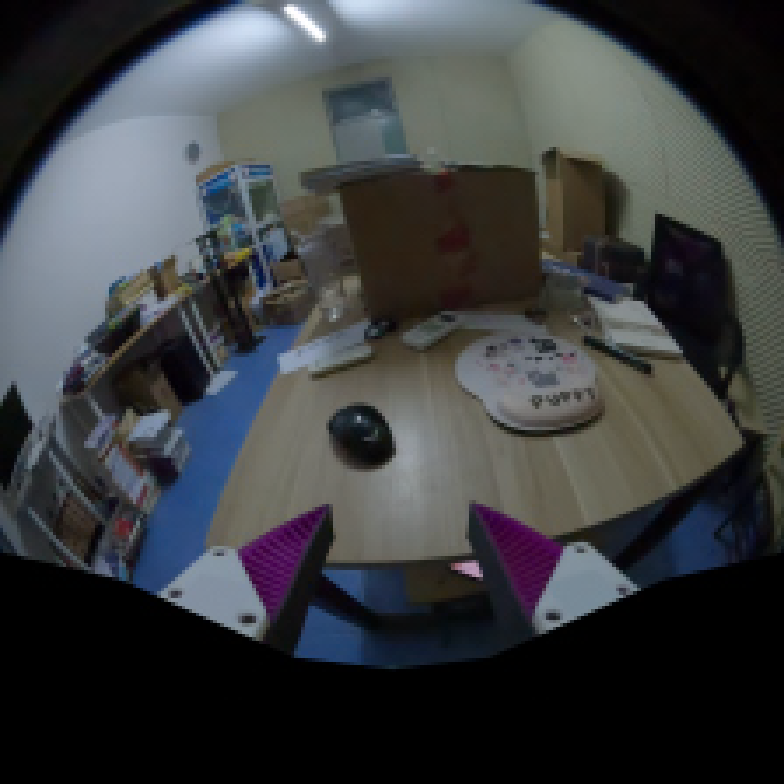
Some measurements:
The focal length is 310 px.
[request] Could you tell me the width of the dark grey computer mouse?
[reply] 5.9 cm
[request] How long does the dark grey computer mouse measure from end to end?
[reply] 8.9 cm
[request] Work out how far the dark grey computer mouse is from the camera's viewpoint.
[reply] 35.6 cm
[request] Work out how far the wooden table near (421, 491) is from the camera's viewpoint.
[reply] 31.0 cm
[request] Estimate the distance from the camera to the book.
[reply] 45.8 cm
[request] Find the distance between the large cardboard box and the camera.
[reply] 54.9 cm
